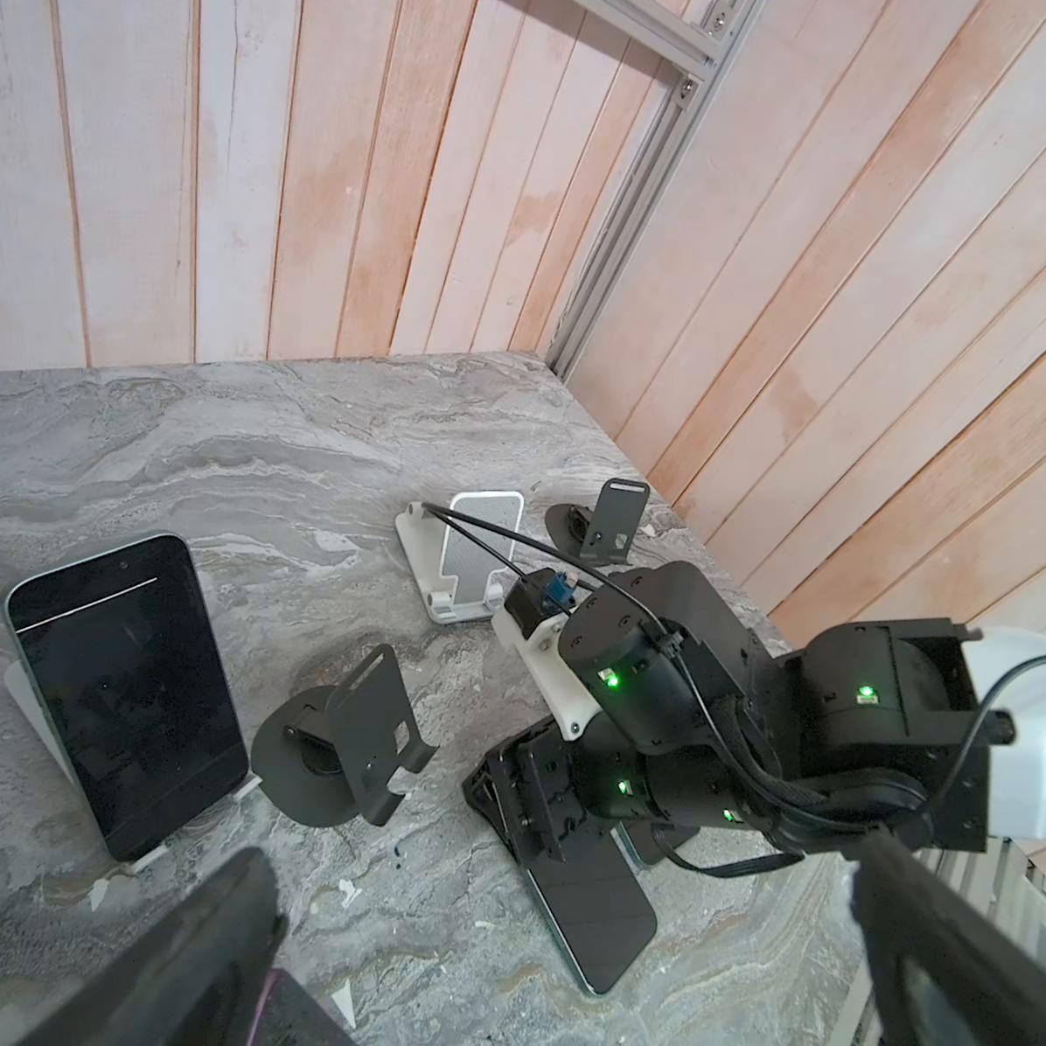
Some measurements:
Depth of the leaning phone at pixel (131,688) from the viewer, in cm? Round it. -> 28 cm.
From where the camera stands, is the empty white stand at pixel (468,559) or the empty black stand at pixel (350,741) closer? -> The empty black stand.
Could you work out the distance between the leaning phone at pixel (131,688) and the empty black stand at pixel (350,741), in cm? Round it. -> 10 cm.
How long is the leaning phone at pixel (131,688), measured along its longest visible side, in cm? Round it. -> 14 cm.
